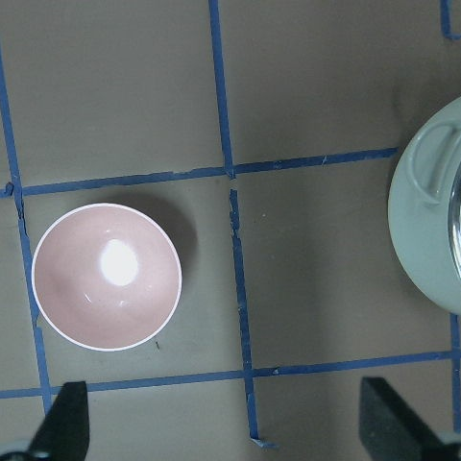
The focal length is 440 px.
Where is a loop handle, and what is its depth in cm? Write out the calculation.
Position in the image: (428, 163)
Opposite edges: (417, 189), (446, 120)
Apparent span = sqrt((446 - 417)^2 + (189 - 120)^2) = 75 px
True span ≈ 6.5 cm
Distance from the camera = focal length * true span / apparent span = 440 * 6.5 / 75 = 38.1 cm
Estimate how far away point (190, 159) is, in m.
0.492
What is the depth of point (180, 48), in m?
0.478
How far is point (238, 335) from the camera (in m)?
0.514
